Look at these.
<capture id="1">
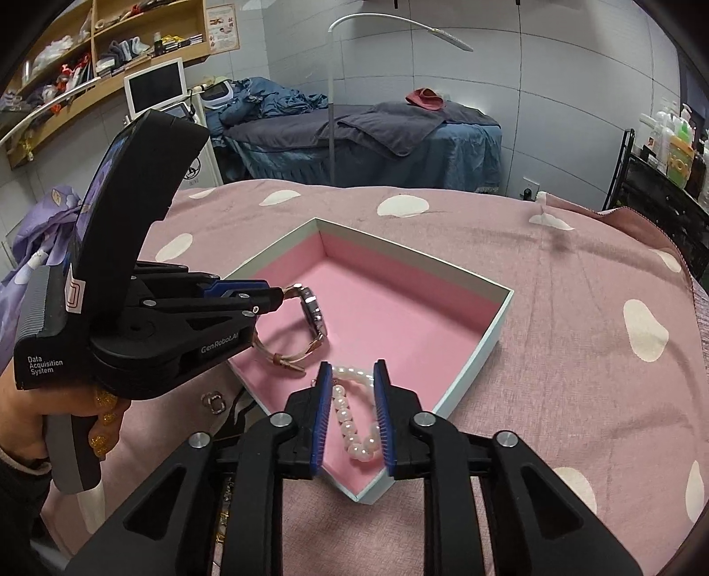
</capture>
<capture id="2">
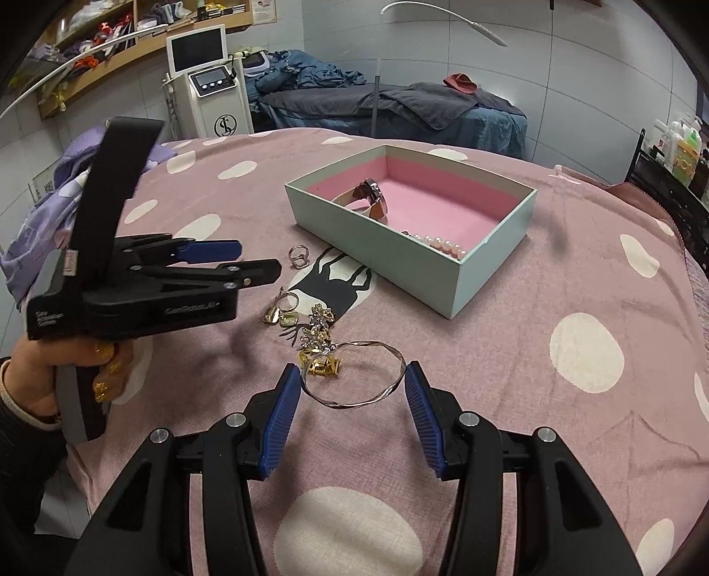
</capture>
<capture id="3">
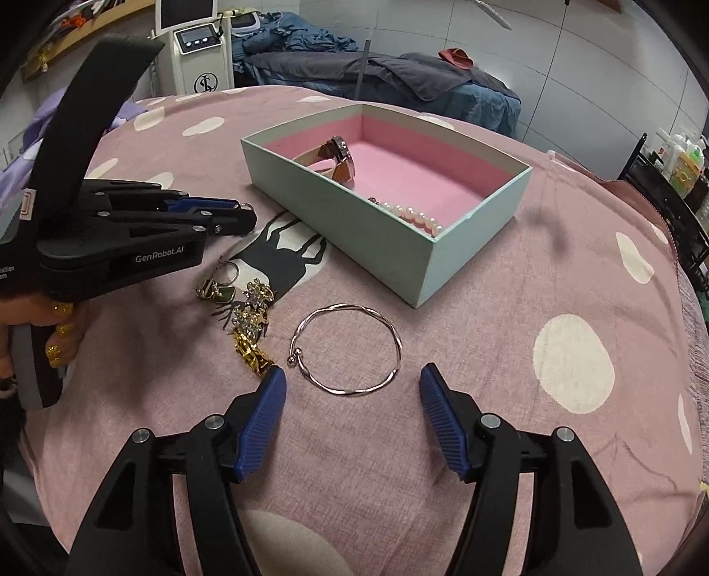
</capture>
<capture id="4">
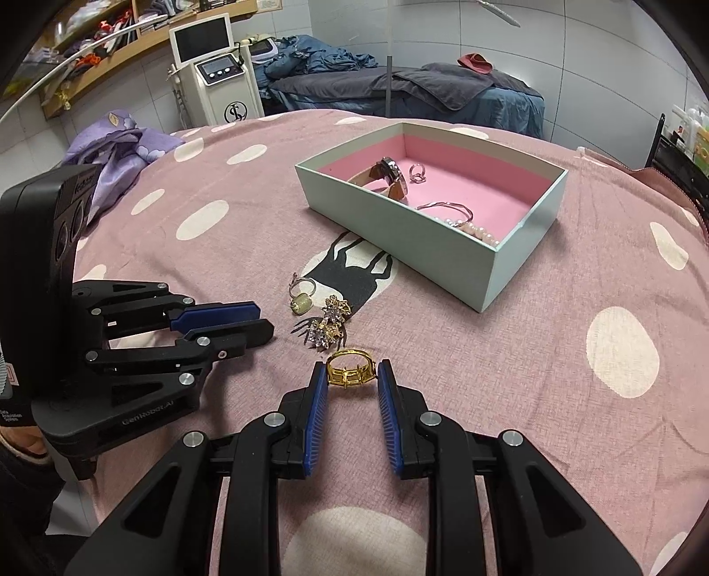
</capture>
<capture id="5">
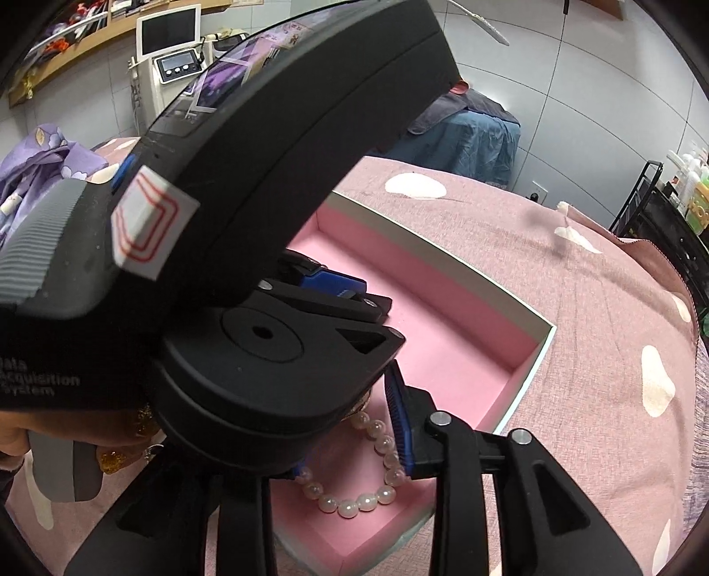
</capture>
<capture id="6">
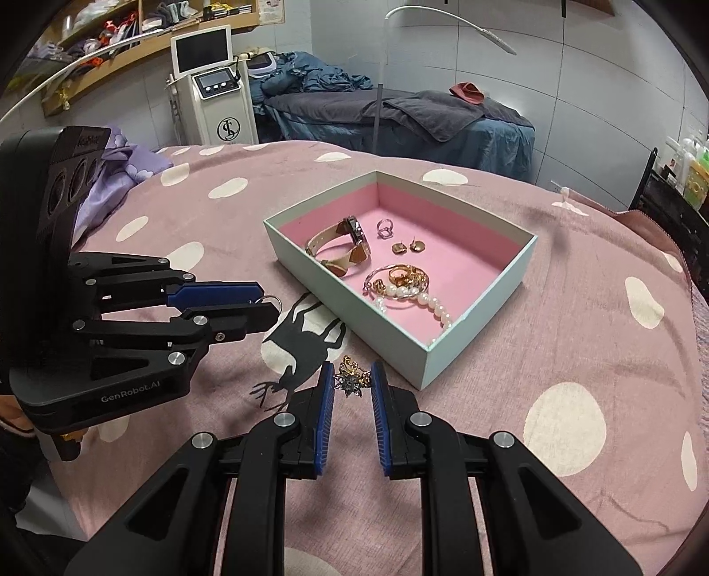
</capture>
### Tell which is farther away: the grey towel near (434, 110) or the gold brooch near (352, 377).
grey towel

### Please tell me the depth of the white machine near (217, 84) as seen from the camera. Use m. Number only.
0.940

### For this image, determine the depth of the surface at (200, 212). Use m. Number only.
0.352

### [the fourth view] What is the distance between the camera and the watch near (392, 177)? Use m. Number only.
0.222

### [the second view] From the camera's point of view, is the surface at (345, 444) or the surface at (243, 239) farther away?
surface at (243, 239)

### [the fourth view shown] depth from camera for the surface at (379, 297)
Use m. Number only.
0.173

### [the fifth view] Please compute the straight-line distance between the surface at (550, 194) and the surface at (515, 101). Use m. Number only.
0.448

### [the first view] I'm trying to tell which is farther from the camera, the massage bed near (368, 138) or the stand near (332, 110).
massage bed

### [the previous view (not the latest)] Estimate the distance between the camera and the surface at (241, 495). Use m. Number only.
0.047

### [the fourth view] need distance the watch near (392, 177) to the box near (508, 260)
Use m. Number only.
0.133

